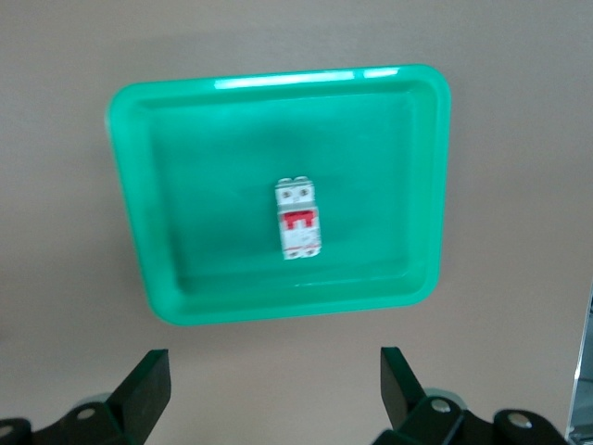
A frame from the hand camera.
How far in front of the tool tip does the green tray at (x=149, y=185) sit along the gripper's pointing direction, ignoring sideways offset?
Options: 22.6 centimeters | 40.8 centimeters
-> 22.6 centimeters
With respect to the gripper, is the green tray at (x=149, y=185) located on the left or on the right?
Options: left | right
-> left
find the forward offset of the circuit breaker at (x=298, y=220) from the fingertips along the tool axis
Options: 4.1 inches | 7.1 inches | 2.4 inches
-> 7.1 inches
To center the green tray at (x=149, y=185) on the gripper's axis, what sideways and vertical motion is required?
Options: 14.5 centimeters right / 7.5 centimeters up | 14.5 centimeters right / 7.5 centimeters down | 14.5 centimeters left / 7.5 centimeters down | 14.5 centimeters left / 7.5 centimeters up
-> 14.5 centimeters left / 7.5 centimeters up
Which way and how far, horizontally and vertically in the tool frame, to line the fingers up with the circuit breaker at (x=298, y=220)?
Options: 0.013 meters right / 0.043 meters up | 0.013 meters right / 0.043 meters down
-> 0.013 meters right / 0.043 meters up
